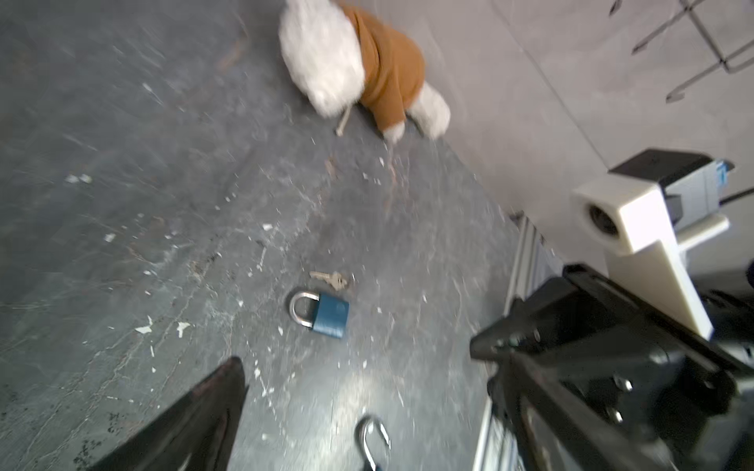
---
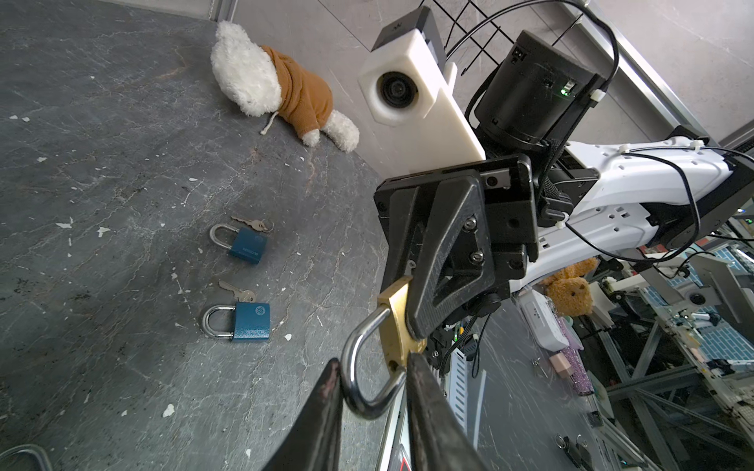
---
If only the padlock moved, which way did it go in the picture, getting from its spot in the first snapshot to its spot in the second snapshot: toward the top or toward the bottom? toward the top
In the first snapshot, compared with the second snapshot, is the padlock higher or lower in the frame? lower
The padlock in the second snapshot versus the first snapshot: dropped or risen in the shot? risen
